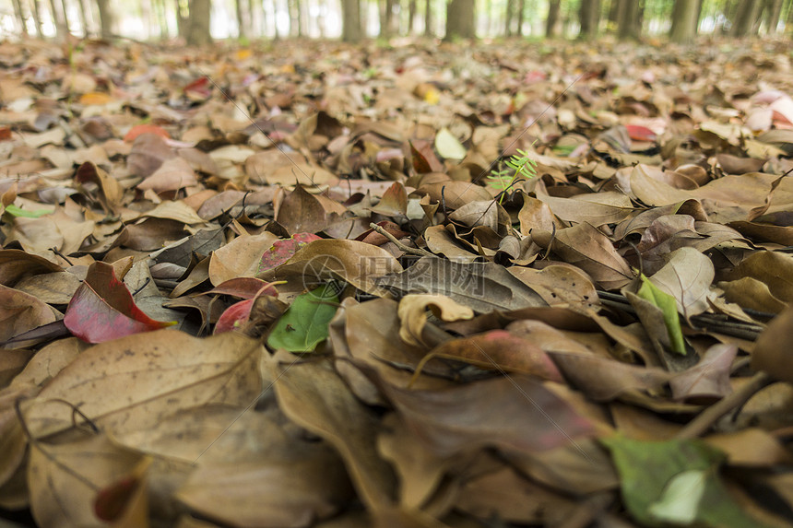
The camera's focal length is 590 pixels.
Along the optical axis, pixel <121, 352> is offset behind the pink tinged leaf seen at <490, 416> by 4.7cm.
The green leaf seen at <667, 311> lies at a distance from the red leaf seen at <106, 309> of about 24.1cm.
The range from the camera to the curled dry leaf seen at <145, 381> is 22.8cm.
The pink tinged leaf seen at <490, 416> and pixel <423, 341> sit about 5.3cm from each other.
